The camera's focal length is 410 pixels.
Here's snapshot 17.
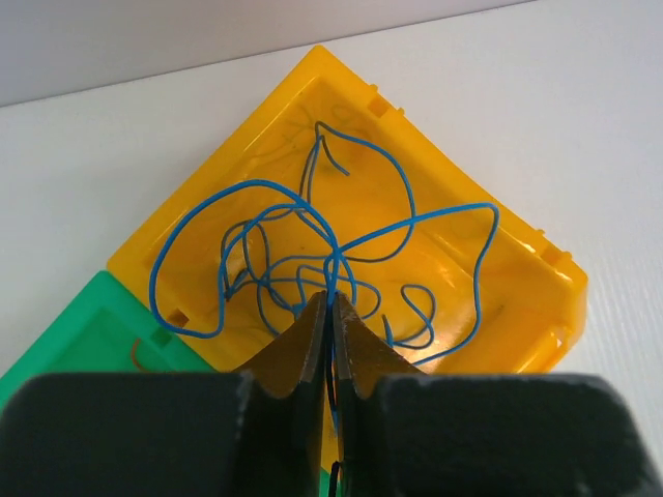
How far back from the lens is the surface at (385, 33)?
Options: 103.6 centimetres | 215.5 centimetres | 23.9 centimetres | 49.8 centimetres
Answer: 23.9 centimetres
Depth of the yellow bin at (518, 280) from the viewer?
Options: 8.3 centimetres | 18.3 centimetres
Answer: 18.3 centimetres
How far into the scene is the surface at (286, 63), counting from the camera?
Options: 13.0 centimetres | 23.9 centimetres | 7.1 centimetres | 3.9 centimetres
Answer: 23.9 centimetres
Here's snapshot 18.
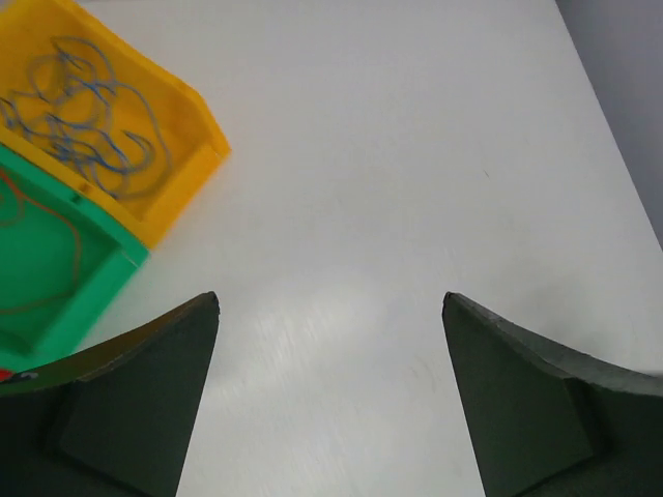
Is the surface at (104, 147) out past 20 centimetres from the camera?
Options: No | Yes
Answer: Yes
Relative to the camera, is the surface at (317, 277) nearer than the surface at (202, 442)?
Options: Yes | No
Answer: No
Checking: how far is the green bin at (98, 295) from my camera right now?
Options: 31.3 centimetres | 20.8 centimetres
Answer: 31.3 centimetres
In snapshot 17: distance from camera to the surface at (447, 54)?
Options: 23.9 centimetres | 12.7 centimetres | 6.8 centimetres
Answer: 23.9 centimetres
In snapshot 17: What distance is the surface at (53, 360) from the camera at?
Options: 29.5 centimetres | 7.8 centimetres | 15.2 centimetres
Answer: 15.2 centimetres
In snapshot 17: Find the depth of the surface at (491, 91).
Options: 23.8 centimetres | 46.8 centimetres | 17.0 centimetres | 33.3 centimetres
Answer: 23.8 centimetres
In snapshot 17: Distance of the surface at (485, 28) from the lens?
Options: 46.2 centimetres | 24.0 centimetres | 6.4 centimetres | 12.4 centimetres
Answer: 24.0 centimetres
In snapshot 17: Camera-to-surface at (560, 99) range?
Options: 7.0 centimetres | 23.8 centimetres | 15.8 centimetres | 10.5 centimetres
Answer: 23.8 centimetres
